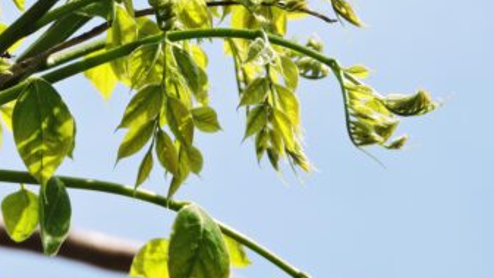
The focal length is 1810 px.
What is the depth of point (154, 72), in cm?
73.4
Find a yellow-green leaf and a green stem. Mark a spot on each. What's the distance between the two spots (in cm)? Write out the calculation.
Yellow-green leaf: at (43, 129), depth ≈ 73.3 cm
Green stem: at (135, 196), depth ≈ 76.4 cm
Gap in the image plane ≈ 4.9 cm
Depth gap = 76.4 - 73.3 = 3.1 cm
Total distance = sqrt(gap in the image plane^2 + depth gap^2) = sqrt(4.9^2 + 3.1^2) = 5.8 cm
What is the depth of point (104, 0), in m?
0.762
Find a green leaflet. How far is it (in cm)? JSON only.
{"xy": [197, 256], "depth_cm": 72.8}
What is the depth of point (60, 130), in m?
0.732
